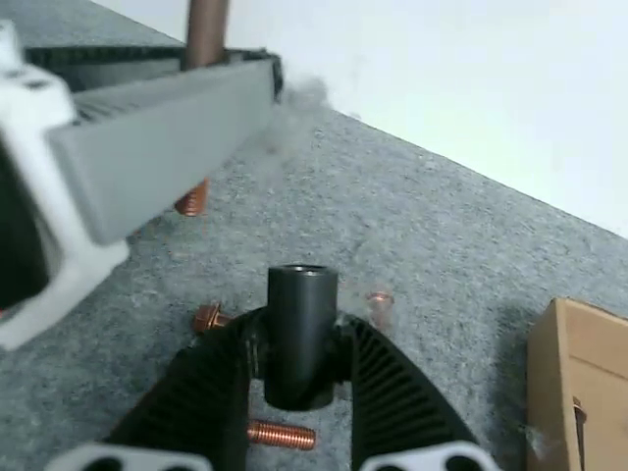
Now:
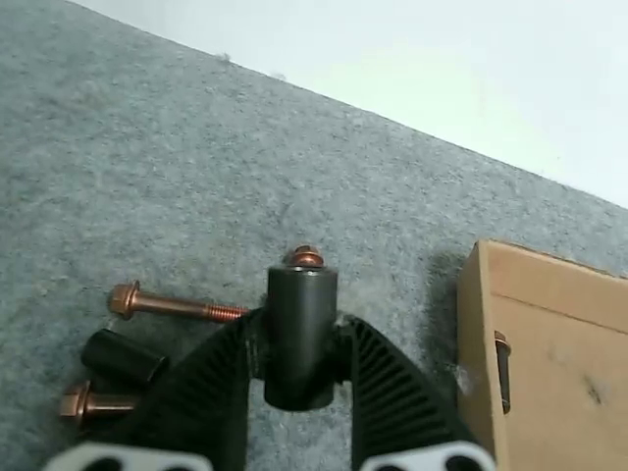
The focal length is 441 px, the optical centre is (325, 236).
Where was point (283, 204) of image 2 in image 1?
[355, 241]
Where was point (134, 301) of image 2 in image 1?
[216, 323]
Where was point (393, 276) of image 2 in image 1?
[462, 324]
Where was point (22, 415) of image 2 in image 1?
[108, 421]
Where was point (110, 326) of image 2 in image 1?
[192, 344]
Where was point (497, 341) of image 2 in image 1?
[575, 407]
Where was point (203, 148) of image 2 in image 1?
[282, 180]
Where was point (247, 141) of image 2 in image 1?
[323, 176]
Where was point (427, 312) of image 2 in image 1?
[495, 366]
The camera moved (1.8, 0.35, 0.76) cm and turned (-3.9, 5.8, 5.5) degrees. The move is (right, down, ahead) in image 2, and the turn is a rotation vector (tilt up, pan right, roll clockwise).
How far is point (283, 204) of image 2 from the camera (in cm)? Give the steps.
Match in image 1: (355, 241)
Lens distortion: small
Corrected for the turn = (355, 241) rotated by (3.9, -5.8, -5.5) degrees = (309, 210)
Parallax in x = 309 − 283 = 26 px
Pixels from centre = 309 − 325 = -16 px
Depth = (focal length × move right − pixels from centre × move ahead) / parallax = (441 × 1.8 − (-16) × 0.76) / 26 = (793.8 − (-12.16)) / 26 = 805.96 / 26 = 31.0 cm
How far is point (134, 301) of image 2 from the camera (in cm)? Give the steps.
Match in image 1: (216, 323)
Lens distortion: small
Corrected for the turn = (216, 323) rotated by (3.9, -5.8, -5.5) degrees = (177, 307)
Parallax in x = 177 − 134 = 43 px
Pixels from centre = 177 − 325 = -148 px
Depth = (focal length × move right − pixels from centre × move ahead) / parallax = (441 × 1.8 − (-148) × 0.76) / 43 = (793.8 − (-112.48)) / 43 = 906.28 / 43 = 21.1 cm
